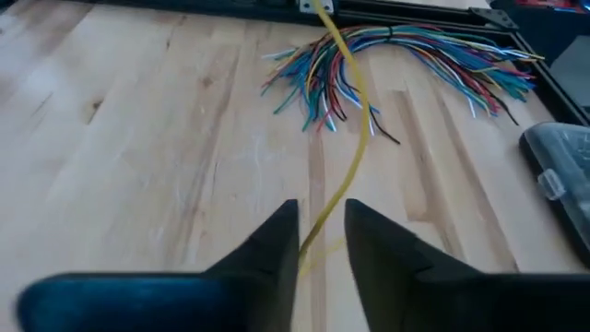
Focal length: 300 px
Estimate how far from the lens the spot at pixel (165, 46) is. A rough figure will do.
38 centimetres

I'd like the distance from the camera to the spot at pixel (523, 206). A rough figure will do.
28 centimetres

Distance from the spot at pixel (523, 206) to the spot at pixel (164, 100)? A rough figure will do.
38 centimetres

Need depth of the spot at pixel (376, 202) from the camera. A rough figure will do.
27 centimetres

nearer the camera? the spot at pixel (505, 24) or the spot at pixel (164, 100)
The spot at pixel (164, 100)

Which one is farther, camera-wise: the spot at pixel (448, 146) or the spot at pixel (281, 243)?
The spot at pixel (448, 146)

